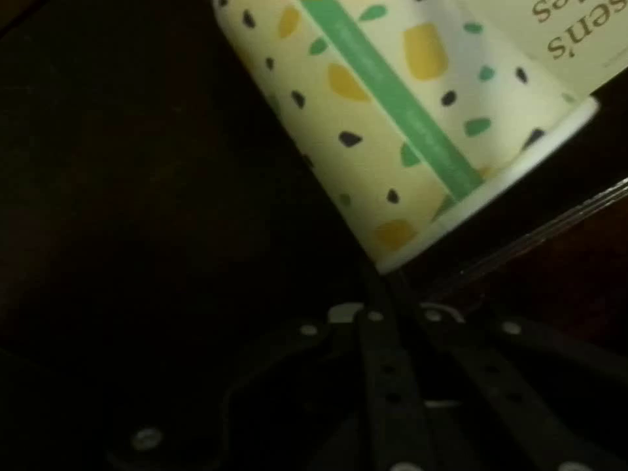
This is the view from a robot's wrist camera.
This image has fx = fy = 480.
Input: Tell me the distance from the viewpoint to pixel x=158, y=214. (Unit: cm) Tell me briefly.
Output: 24.3 cm or so.
Input: What's the distance from my viewpoint to pixel x=477, y=374? (Unit: cm) Tell me briefly.
Output: Maybe 9.4 cm.
Input: the depth at pixel x=242, y=254? (Unit: cm) Tell me briefly.
Output: The depth is 25.8 cm.
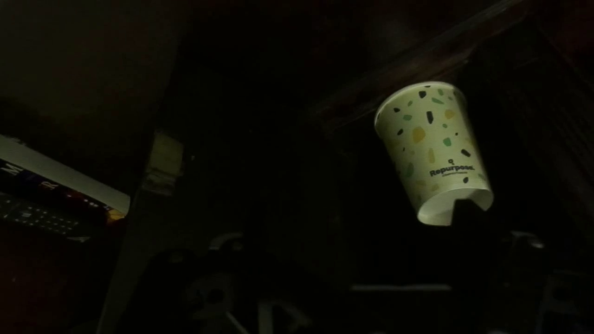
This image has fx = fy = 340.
Input: Tell me the distance from the viewpoint to the cup at x=431, y=143. (Unit: cm) Tell me briefly.
Output: 28.5 cm or so.
Input: What's the distance from my viewpoint to pixel x=425, y=129? (Unit: cm) Tell me briefly.
Output: Maybe 29.4 cm.
Input: the depth at pixel x=163, y=227? (Unit: cm) Tell me briefly.
Output: The depth is 18.9 cm.
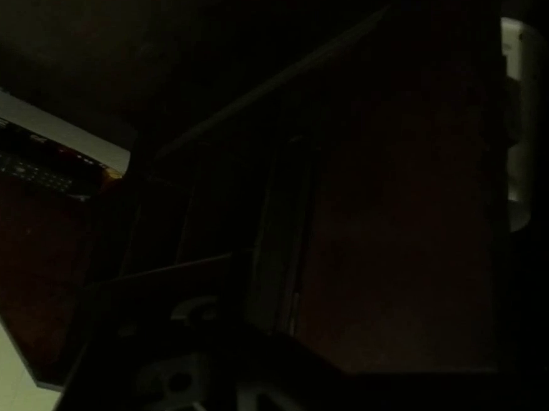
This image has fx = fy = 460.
Input: Tell me the distance from the viewpoint to pixel x=513, y=60. (Unit: cm) Tell me briefly.
Output: 25.6 cm or so.
Input: What's the distance from my viewpoint to pixel x=533, y=100? (Unit: cm) Tell me briefly.
Output: Maybe 25.3 cm.
Input: the depth at the pale patterned cylinder at x=520, y=124? (Unit: cm) Tell me briefly.
Output: The depth is 24.4 cm.
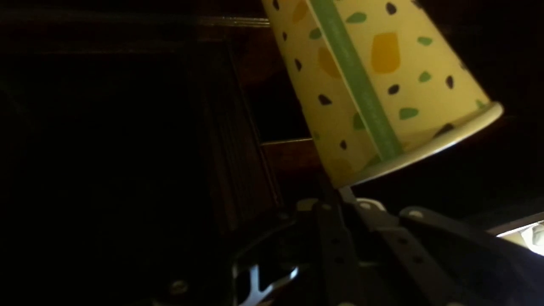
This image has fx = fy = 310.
Input: Tell me the distance from the viewpoint to pixel x=440, y=25. (Unit: cm) Tell me briefly.
Output: 39.3 cm or so.
Input: What's the distance from my viewpoint to pixel x=225, y=75? (Unit: cm) Tell me briefly.
Output: Maybe 30.2 cm.
Input: the depth at pixel x=1, y=24? (Unit: cm) Tell me briefly.
Output: The depth is 24.8 cm.
